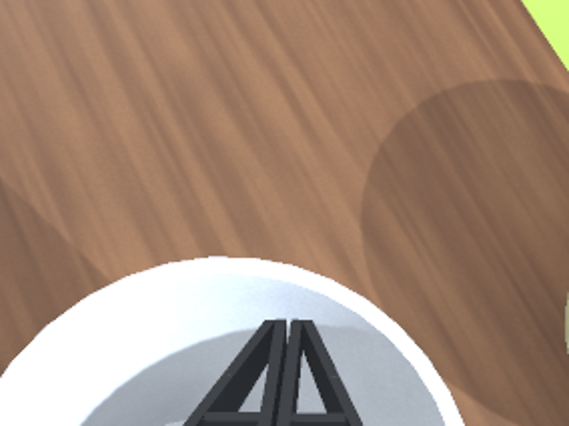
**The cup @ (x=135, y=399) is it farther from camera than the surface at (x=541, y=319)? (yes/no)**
No.

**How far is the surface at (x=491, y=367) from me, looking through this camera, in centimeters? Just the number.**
24.4

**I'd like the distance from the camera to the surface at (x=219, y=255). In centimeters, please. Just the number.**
24.3

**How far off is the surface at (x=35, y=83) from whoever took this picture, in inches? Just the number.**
10.0

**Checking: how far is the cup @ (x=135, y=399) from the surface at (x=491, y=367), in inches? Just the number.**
3.8

